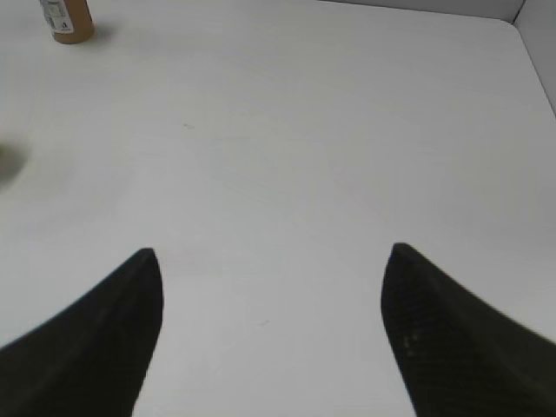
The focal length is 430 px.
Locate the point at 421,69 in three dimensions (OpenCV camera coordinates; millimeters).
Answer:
(170, -148, 514)

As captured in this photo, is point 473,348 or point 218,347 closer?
point 473,348

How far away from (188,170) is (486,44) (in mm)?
413

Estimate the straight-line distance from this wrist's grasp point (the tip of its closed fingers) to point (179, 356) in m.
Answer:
0.216

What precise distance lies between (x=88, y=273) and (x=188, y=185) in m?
0.113

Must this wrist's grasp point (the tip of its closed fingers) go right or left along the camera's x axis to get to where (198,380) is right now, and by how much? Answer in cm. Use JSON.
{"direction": "left", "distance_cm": 5.5}

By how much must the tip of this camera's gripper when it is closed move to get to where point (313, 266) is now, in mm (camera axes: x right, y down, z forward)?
(29, 35, 230)

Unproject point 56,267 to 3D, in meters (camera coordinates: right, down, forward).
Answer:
(-0.177, 0.059, 0.342)

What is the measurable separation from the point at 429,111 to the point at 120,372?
446mm

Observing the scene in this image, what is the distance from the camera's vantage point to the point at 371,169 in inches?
16.39

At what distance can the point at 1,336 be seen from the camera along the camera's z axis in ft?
1.007

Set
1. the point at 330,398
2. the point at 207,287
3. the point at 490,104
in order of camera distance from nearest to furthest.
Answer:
the point at 330,398 → the point at 207,287 → the point at 490,104

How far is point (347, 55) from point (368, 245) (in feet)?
0.879

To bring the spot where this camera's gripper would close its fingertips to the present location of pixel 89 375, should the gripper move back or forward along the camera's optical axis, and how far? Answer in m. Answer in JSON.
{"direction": "back", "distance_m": 0.047}

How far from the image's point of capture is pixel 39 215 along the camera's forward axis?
0.370m

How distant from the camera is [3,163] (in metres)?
0.404

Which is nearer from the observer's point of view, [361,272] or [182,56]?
[361,272]

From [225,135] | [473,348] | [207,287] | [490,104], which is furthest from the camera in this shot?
[490,104]

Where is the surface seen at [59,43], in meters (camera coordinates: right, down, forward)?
(-0.265, -0.179, 0.518)

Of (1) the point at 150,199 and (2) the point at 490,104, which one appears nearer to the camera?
(1) the point at 150,199

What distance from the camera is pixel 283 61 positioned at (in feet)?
1.686

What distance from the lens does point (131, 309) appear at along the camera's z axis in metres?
0.095

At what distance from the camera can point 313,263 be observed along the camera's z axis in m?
0.352

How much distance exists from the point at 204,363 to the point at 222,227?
0.114 meters

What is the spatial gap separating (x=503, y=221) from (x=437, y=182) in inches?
2.59

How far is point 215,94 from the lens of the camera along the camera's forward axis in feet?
1.556

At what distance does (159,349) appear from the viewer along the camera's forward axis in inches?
12.05
